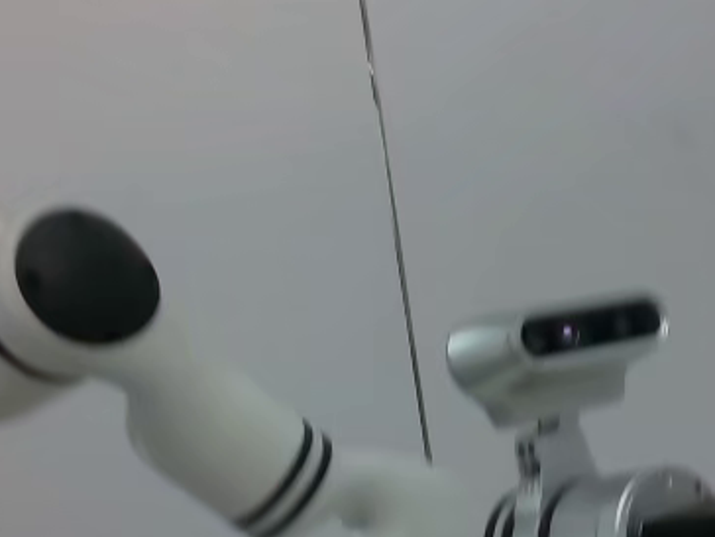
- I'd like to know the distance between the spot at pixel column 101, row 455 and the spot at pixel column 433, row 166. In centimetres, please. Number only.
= 32.2
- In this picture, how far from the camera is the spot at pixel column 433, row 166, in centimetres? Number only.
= 90.0
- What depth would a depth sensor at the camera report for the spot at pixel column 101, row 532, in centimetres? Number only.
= 86.5
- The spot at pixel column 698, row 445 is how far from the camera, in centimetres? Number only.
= 90.0
